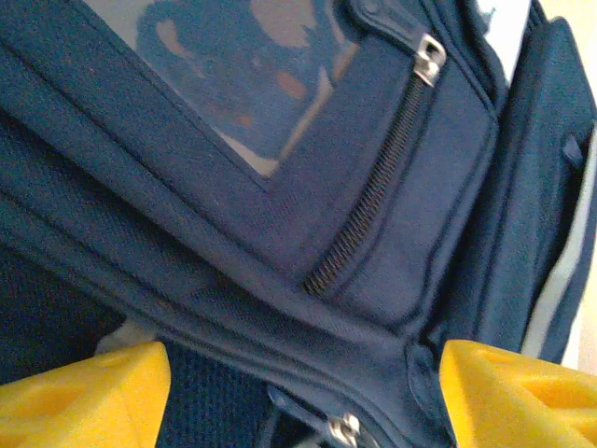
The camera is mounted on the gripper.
* **the spot at pixel x=201, y=298 distance to camera (centimetres):** 9.1
* **nearer item, the spot at pixel x=45, y=251 vs the spot at pixel x=236, y=74:** spot at pixel x=45, y=251
* **depth difference (the spot at pixel x=249, y=277 farther than the spot at pixel x=42, y=401) (centimetres):** 2.4
* **camera depth of the spot at pixel x=353, y=101 (centimetres):** 12.9
* **camera range to the spot at pixel x=122, y=255 (centimetres):** 8.1
